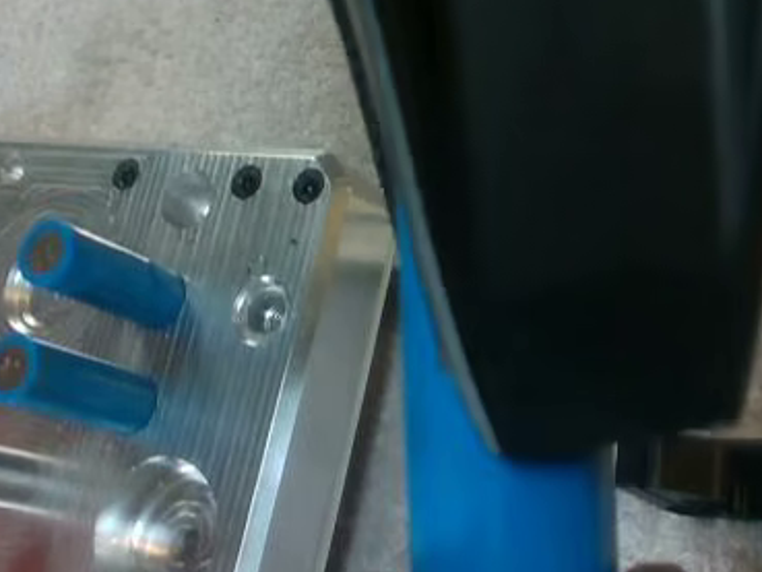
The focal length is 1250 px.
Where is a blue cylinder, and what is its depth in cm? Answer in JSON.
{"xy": [71, 263], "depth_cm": 31.3}
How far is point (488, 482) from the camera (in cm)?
7.9
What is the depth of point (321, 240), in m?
0.336
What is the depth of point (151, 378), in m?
0.345
